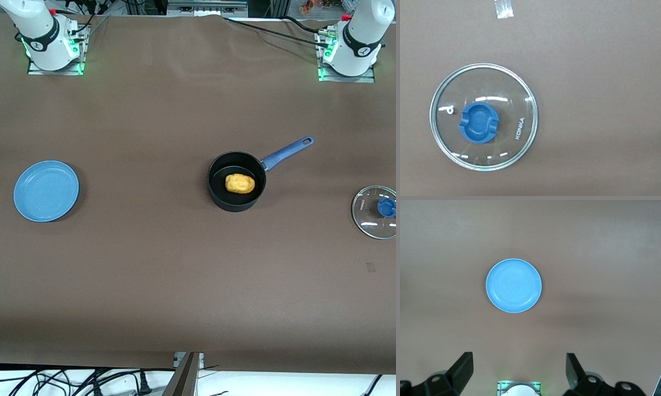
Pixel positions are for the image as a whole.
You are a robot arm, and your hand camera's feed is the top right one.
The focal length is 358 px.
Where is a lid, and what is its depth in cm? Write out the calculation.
Position in the image: (483, 128)
Edge pixels: (430, 117), (537, 117)
Span in the image = 537 - 430 = 107 px
Physical span: about 17.0 cm
Depth = focal length * physical span / span in the image = 358 * 17.0 / 107 = 56.9 cm
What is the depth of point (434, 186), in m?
0.59
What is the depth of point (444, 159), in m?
0.58
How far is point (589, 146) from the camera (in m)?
0.57
